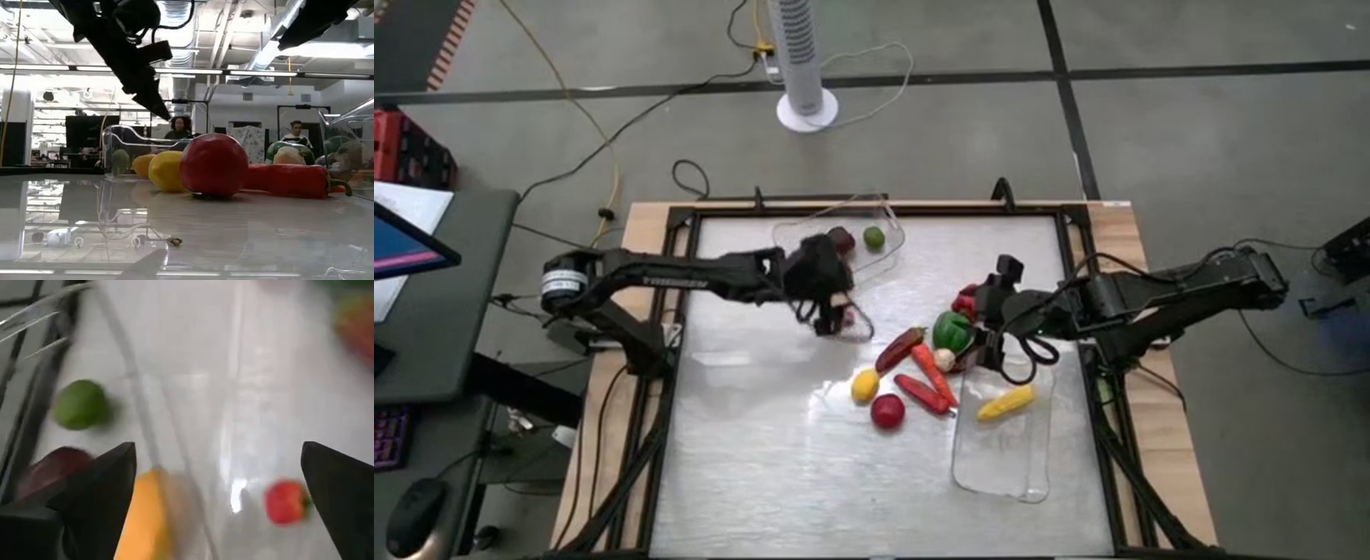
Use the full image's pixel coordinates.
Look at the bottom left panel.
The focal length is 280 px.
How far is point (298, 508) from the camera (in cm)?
18.3
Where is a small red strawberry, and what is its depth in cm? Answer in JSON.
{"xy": [285, 502], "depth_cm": 18.5}
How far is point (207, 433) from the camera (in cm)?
24.9
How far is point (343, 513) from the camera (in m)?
0.08
